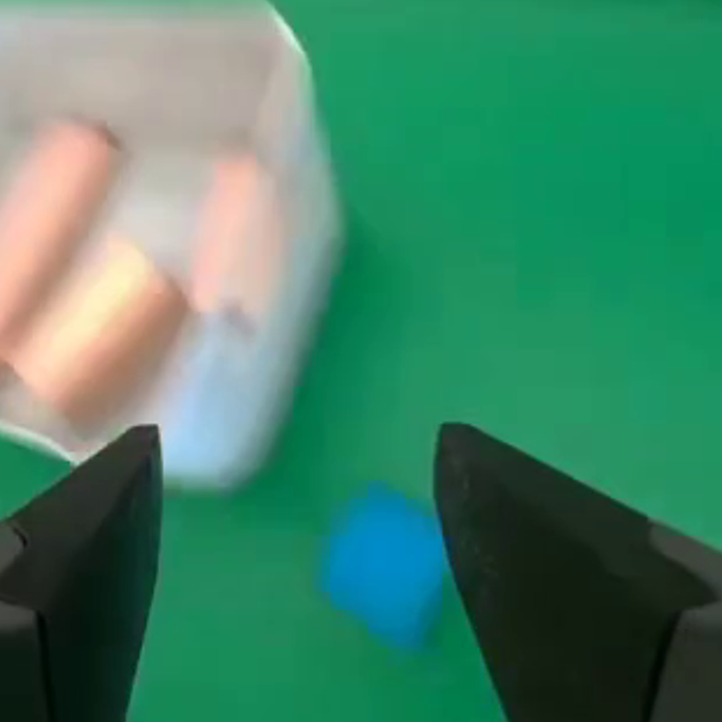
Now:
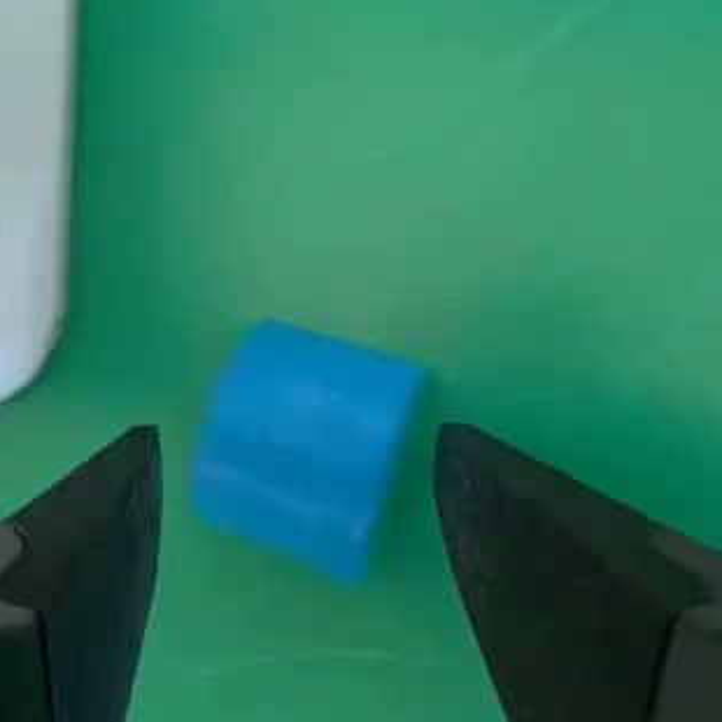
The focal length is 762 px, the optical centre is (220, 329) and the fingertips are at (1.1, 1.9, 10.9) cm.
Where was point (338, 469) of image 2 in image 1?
[405, 574]
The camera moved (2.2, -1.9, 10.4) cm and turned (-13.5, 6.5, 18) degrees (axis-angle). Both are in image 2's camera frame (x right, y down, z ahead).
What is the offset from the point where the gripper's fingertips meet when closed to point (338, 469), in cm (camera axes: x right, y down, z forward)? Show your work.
Same point in image 1: (405, 574)
Lens distortion: small
Corrected for the turn = (405, 574) rotated by (13.5, -6.5, -18) degrees = (347, 335)
Disparity in y = 335 − 469 = -134 px
Pixels from centre = 335 − 329 = 6 px
Depth = (focal length × move down − pixels from centre × move ahead) / disparity = (762 × (-1.9) − 6 × 10.4) / (-134) = (-1447.8 − 62.4) / (-134) = -1510.2 / (-134) = 11.3 cm
Right of the camera = (x − centre x) × depth / focal length = (338 − 220) × 11.3 / 762 = 1.7 cm
Down from the camera = (y − centre y) × depth / focal length = (469 − 329) × 11.3 / 762 = 2.1 cm
From the fingertips = (right, down, depth) − fingertips = (1.7, 2.1, 11.3) − (1.1, 1.9, 10.9) = (0.6, 0.2, 0.4) cm
Would closing now pinch that exact spot? yes
